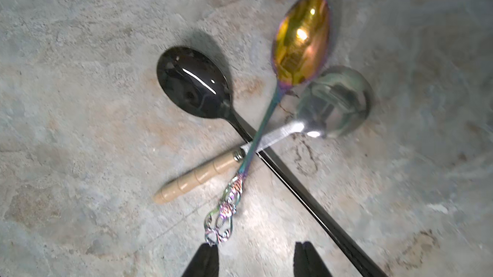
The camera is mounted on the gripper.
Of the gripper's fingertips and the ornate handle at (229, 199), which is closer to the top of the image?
the ornate handle at (229, 199)

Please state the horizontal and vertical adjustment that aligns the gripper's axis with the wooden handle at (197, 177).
left 0.039 m / down 0.030 m

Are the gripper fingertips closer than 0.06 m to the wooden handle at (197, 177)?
no

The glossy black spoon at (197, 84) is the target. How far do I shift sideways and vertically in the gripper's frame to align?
left 0.035 m / up 0.031 m

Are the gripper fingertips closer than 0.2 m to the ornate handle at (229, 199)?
yes

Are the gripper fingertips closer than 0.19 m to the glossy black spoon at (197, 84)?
yes

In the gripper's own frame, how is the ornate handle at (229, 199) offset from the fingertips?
left 0.015 m / down 0.045 m / forward 0.074 m

